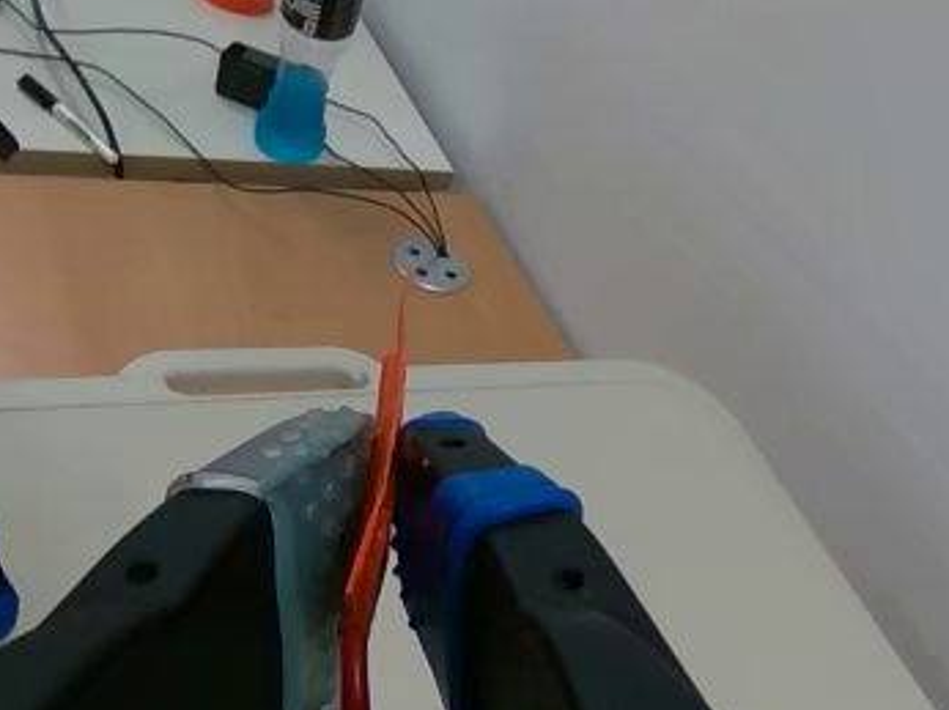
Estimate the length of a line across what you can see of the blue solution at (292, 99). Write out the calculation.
Real size: about 9.3 cm
Opposite edges: (289, 163), (294, 64)
Apparent size = sqrt((294 - 289)^2 + (163 - 64)^2) = 99 px
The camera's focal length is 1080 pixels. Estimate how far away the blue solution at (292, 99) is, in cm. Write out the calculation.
Depth = focal length * real size / apparent size = 1080 * 9.3 / 99 = 101.5 cm
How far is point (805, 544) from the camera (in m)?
0.581
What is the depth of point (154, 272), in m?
0.887
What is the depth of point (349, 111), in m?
1.138
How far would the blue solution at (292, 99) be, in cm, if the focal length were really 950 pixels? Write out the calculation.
Depth = focal length * real size / apparent size = 950 * 9.3 / 99 = 89.2 cm
